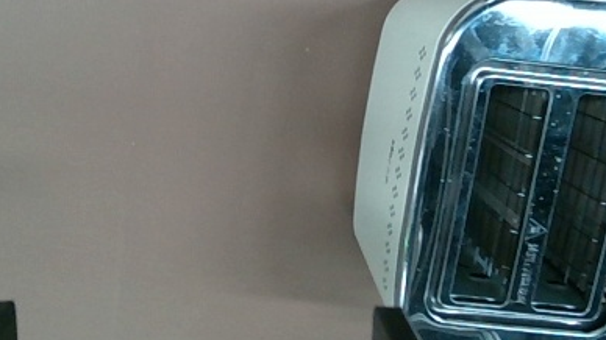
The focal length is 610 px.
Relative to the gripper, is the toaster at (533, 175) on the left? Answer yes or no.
No
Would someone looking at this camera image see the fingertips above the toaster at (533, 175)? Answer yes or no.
No
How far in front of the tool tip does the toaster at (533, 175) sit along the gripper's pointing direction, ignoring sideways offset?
0.194 m
